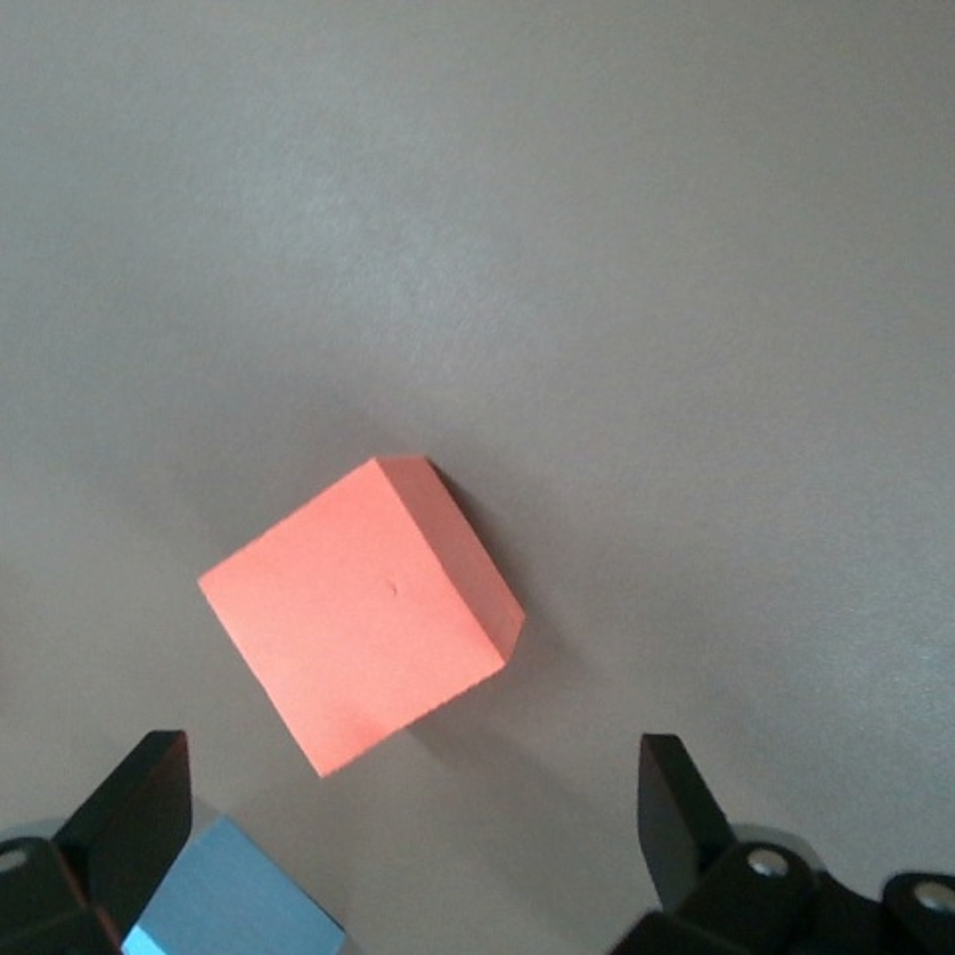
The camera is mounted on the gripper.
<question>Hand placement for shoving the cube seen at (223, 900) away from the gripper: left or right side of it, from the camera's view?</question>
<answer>right</answer>
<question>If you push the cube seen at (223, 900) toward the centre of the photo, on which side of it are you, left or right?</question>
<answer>left</answer>
